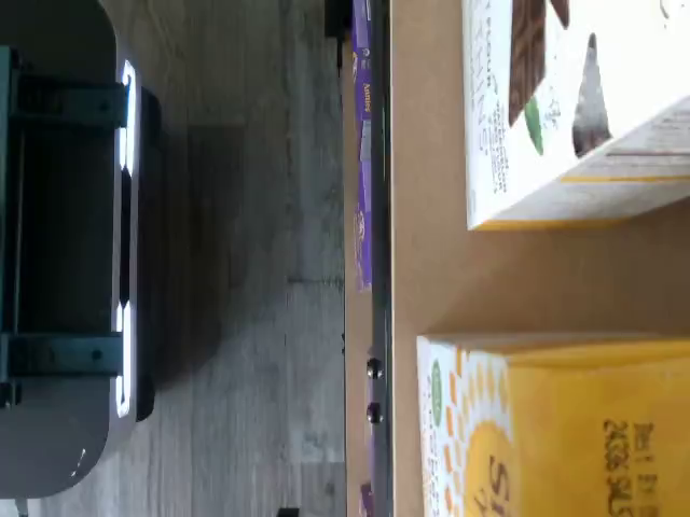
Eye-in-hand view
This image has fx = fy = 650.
The spot at pixel (389, 17) lies at roughly twenty-six centimetres from the camera.
The scene depth at the spot at pixel (271, 148) is one hundred centimetres.
From the lens, the spot at pixel (536, 280) is about twenty-five centimetres away.
The depth gap between the spot at pixel (69, 346) and the farther spot at pixel (184, 408) is thirty-five centimetres.
Between the spot at pixel (284, 481) and the spot at pixel (19, 246), the nearer to the camera turns out to be the spot at pixel (19, 246).
